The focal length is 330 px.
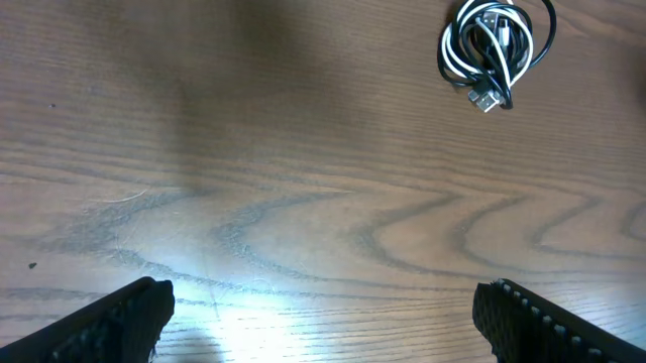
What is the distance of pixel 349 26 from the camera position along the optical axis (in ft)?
0.896

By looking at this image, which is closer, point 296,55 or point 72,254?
point 72,254

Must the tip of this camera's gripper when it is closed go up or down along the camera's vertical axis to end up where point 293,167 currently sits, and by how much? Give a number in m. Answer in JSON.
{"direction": "up", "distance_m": 0.045}

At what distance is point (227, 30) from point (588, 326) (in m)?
0.261

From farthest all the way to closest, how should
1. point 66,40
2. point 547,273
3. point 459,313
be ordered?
point 547,273, point 459,313, point 66,40

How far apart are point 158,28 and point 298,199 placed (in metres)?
0.158

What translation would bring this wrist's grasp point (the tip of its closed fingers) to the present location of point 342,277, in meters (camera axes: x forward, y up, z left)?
(0.178, -0.046, -0.015)

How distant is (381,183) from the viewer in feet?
0.929

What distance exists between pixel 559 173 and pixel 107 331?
408mm

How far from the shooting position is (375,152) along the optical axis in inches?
11.08

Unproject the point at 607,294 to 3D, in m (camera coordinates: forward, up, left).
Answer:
(0.371, -0.129, -0.322)

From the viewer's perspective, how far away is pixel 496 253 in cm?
32.2

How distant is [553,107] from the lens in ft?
1.127

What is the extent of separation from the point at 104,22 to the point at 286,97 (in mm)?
131

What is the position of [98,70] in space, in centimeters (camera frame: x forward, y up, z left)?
(21.9, 7.6, 15.3)

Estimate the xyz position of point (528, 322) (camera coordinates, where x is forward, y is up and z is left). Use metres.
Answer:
(0.077, -0.033, -0.048)

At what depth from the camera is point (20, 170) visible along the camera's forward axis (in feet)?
0.677

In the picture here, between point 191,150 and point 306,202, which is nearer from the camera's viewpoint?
point 191,150

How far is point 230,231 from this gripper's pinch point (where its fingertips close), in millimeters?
166

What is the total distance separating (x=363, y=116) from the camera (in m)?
0.278

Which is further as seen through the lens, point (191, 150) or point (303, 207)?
point (303, 207)

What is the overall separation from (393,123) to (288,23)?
11.9cm

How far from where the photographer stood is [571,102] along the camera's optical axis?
1.154 ft

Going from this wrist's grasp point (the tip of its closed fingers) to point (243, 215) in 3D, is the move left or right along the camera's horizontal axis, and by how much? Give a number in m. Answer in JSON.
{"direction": "left", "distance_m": 0.061}

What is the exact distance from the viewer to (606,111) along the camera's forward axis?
1.207 ft

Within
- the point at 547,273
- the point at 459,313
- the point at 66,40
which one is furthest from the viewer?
the point at 547,273

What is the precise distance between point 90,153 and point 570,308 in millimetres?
473
